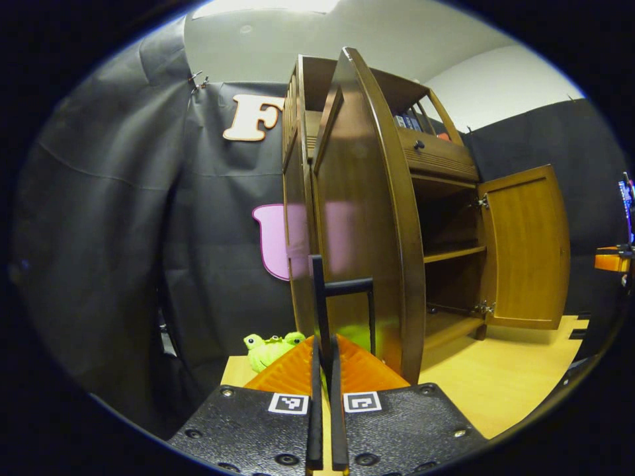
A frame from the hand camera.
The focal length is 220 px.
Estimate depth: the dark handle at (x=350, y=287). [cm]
13 cm from the camera.

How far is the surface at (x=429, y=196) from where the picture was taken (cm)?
I'd say 64 cm.

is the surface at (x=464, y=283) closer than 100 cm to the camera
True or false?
True.

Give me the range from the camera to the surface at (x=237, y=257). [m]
Around 0.68 m.

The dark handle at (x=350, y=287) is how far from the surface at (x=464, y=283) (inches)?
About 27 in.

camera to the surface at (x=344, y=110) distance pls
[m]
It's roughly 0.17 m from the lens.

